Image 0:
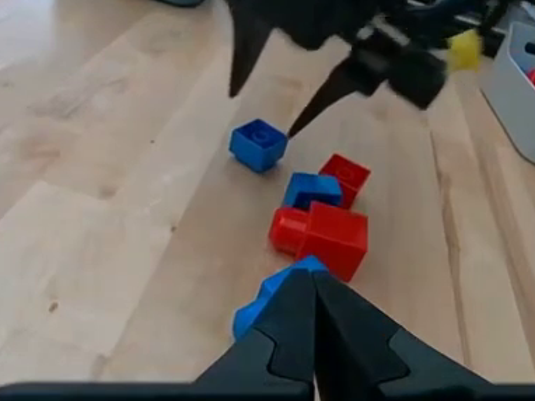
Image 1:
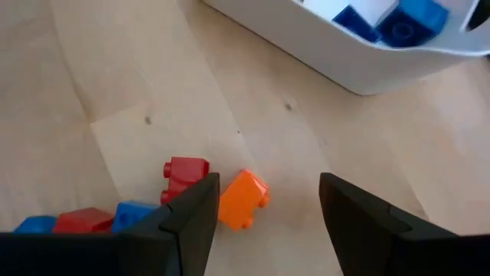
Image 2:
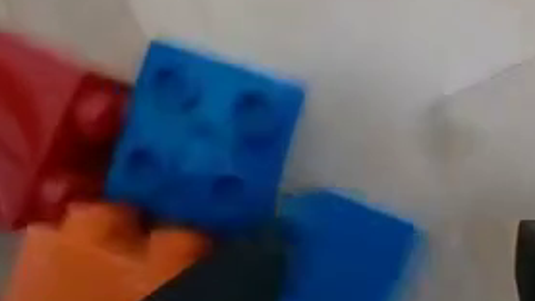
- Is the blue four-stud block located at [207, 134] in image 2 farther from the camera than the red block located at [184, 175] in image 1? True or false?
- false
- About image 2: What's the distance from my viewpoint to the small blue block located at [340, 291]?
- 11.0 cm
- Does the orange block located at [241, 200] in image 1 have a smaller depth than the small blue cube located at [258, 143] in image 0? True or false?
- true
